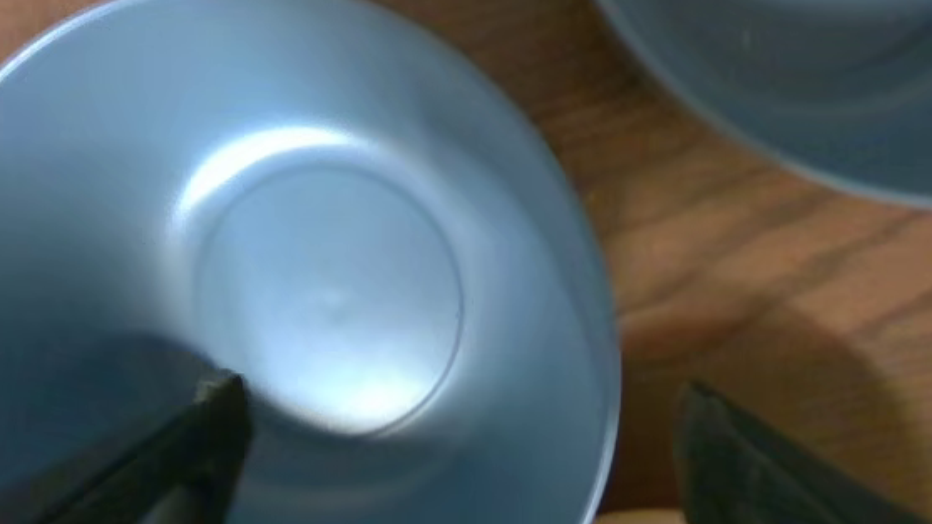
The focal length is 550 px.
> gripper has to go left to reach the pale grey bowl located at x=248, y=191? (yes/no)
yes
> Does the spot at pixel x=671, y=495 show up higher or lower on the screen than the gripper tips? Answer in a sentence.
The spot at pixel x=671, y=495 is lower in the image.
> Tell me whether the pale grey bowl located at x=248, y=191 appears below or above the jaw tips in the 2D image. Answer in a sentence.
The pale grey bowl located at x=248, y=191 appears above the jaw tips in the 2D image.
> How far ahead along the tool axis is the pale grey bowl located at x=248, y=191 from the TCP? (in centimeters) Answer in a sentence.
Moving straight along its axis, the tool tip reaches the level of the pale grey bowl located at x=248, y=191 after 9.9 cm.
